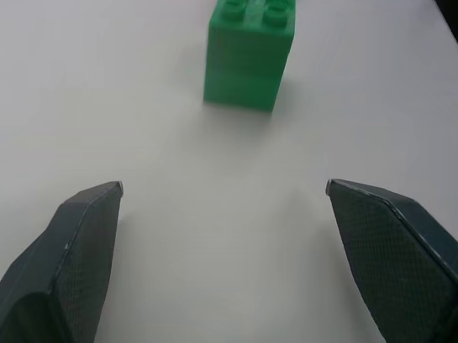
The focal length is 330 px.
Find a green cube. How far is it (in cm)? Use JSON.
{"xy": [251, 23], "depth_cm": 12.3}
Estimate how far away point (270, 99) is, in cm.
13.9
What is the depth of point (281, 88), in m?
0.152
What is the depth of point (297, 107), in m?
0.144
